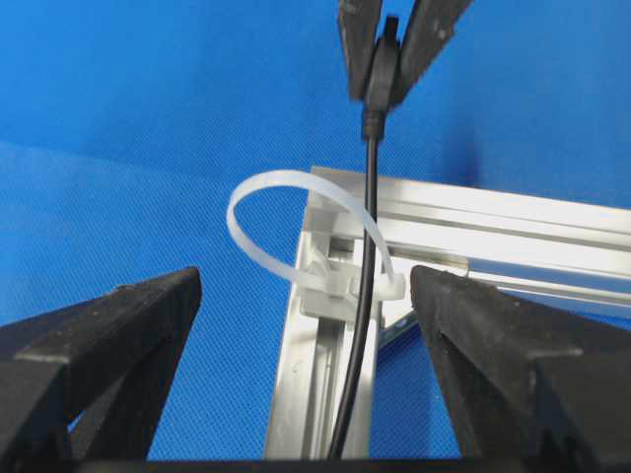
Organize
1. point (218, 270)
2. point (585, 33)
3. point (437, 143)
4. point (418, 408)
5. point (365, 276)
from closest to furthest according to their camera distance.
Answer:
point (365, 276), point (418, 408), point (218, 270), point (437, 143), point (585, 33)

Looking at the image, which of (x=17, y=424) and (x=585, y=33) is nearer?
(x=17, y=424)

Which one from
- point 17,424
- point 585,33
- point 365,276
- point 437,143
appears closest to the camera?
point 17,424

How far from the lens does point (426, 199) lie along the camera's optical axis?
21.0 cm

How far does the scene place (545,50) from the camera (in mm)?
287

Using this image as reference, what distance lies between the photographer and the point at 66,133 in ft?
0.834

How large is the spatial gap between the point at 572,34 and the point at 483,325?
227 mm

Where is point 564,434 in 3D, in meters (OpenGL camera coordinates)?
(0.033, -0.025, -0.084)

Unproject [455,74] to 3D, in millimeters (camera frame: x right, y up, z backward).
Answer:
(62, 74, -278)

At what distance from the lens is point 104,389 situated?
104mm

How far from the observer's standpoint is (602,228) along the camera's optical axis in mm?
207

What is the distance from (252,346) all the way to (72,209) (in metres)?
0.087

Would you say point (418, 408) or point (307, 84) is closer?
point (418, 408)

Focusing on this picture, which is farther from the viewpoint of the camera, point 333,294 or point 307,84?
point 307,84

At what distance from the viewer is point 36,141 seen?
0.826 feet

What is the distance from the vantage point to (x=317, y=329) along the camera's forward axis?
190 millimetres

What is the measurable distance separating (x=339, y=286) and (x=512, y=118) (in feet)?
0.411

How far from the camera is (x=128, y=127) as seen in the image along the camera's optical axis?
257 millimetres

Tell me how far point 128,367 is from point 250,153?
15.0cm

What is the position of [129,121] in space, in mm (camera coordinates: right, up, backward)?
(-73, 50, -258)

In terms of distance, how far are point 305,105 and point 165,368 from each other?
0.158 metres

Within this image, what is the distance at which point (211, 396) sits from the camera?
0.672 feet

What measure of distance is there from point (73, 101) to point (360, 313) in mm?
161
